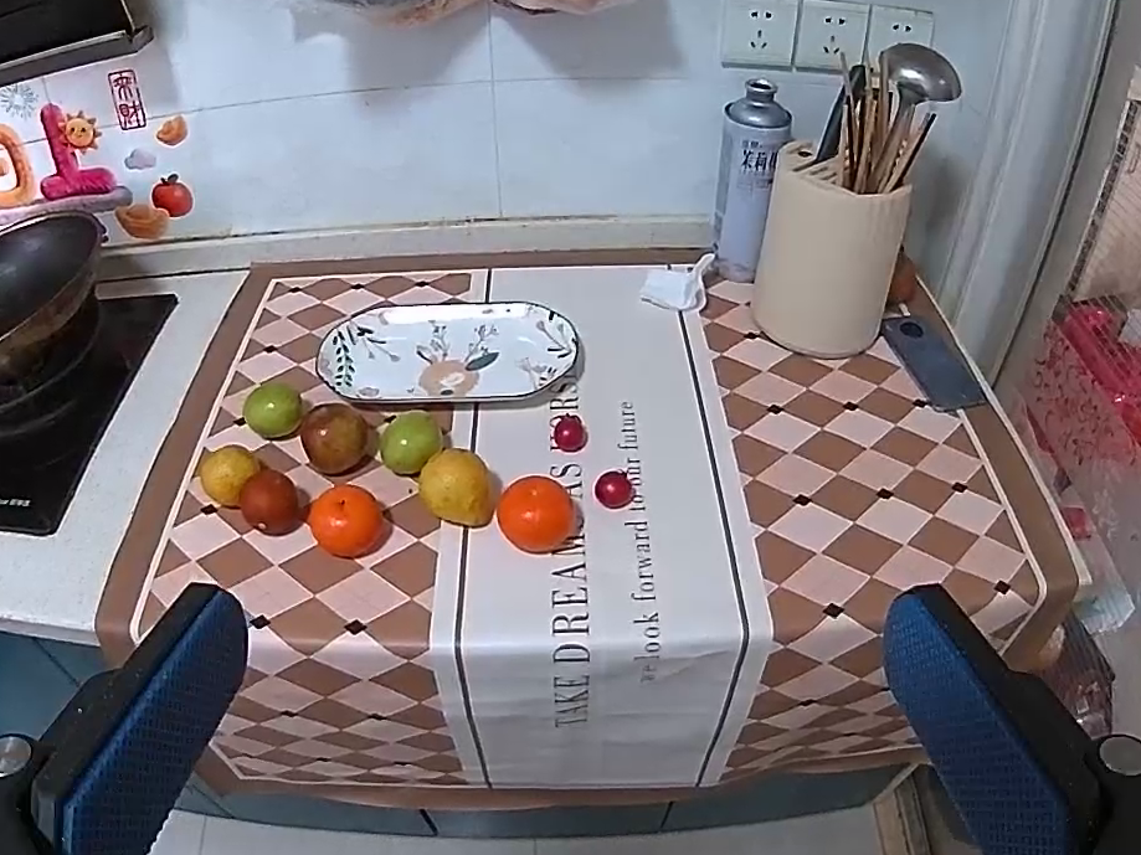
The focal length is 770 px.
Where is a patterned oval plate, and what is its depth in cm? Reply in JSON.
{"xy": [510, 348], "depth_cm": 84.2}
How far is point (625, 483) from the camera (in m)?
0.688
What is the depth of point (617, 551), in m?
0.644
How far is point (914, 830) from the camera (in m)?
1.014
